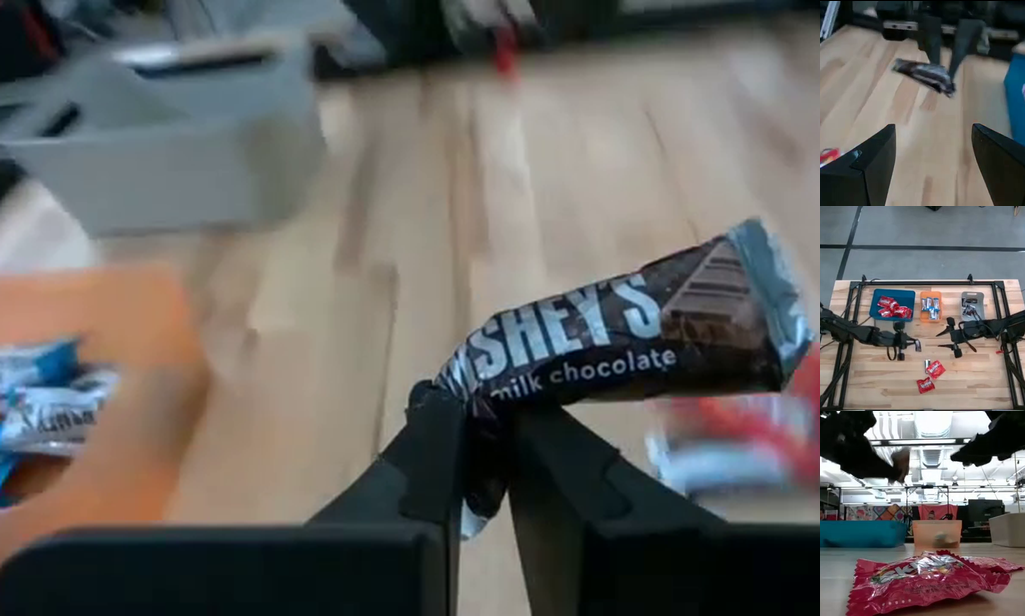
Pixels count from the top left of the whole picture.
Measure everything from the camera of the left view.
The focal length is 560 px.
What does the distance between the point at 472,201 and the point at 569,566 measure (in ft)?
1.067

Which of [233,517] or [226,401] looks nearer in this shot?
[233,517]

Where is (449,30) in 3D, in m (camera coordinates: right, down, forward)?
(0.039, -0.266, 0.529)

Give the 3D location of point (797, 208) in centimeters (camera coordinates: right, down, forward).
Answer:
(22.9, -5.9, 31.5)

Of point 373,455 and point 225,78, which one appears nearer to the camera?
point 373,455

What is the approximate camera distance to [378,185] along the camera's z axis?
1.331 feet

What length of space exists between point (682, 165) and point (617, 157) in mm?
43

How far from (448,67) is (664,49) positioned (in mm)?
195

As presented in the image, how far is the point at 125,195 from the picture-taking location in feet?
1.258

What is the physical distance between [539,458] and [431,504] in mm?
22

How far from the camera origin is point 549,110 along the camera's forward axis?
44.4 cm

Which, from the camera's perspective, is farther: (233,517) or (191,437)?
(191,437)

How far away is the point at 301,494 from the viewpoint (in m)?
0.244

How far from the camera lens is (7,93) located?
3170 millimetres

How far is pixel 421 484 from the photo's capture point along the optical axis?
0.067m

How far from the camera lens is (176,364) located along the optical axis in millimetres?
264

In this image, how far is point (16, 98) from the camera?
10.177ft

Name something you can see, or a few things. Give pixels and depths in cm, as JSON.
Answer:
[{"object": "glossy brown chocolate bar", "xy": [628, 336], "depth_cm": 8.9}]
